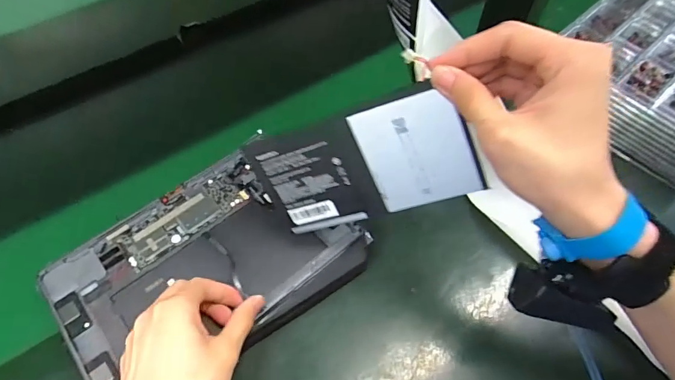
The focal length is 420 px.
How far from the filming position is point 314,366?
37.9 centimetres

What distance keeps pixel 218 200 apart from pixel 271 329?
0.461ft

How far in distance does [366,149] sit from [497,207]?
17.9 cm

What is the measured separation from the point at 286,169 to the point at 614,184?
0.225 meters

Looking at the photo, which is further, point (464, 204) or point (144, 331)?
point (464, 204)

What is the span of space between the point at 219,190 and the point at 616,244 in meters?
0.341

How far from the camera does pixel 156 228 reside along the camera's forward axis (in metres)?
0.406

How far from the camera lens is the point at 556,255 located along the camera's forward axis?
265 millimetres

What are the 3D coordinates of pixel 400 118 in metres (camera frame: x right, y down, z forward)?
(0.044, -0.050, 0.291)

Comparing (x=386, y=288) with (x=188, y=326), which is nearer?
(x=188, y=326)

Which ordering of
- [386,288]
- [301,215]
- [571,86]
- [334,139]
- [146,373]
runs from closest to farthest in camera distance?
[571,86] → [146,373] → [334,139] → [301,215] → [386,288]

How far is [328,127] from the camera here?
0.310 m

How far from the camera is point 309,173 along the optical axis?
33.6 cm

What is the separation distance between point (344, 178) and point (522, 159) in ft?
0.458

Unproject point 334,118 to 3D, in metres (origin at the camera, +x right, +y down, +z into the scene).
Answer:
(-0.002, -0.053, 0.305)

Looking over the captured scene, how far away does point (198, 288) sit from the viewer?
1.067ft

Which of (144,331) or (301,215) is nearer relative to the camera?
(144,331)

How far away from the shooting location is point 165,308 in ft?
0.941

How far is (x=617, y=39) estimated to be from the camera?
0.496 metres

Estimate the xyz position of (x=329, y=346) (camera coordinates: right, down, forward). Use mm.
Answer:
(-7, 146, 388)

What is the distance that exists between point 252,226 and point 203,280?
0.354 feet

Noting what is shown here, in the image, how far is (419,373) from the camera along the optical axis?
1.174 ft

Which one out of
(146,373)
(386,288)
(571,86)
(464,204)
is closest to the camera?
(571,86)
